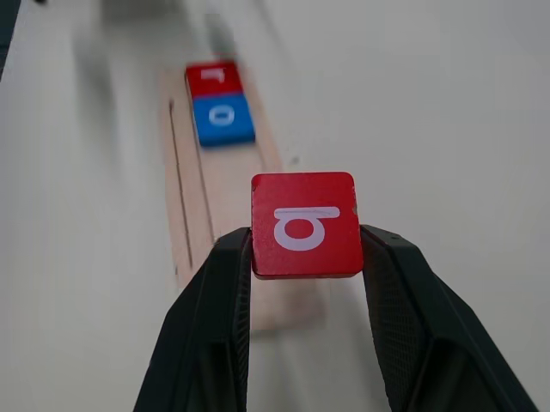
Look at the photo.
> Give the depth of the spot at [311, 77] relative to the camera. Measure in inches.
8.9 inches
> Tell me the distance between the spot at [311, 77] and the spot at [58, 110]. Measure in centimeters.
15.8 centimeters
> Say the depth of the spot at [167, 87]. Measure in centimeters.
20.7 centimeters
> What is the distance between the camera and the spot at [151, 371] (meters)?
0.057 meters
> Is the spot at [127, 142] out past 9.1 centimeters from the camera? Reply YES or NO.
YES
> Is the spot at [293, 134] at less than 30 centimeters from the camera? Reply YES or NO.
YES
